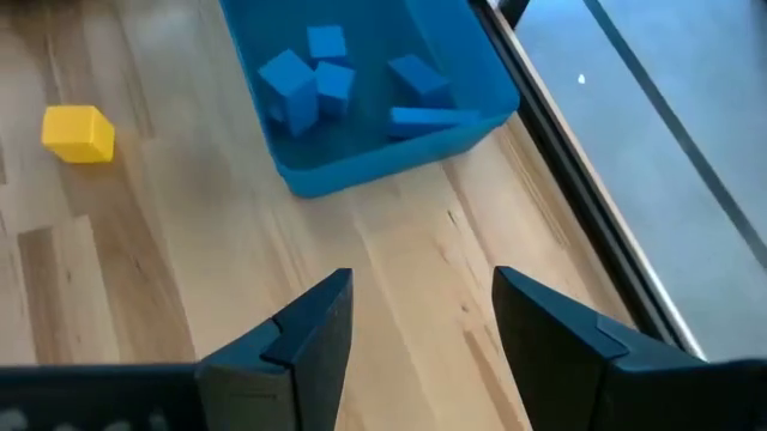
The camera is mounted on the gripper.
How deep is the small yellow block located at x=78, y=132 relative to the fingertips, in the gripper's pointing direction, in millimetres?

170 millimetres

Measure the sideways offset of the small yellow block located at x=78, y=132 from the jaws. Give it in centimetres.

left by 22.4 centimetres

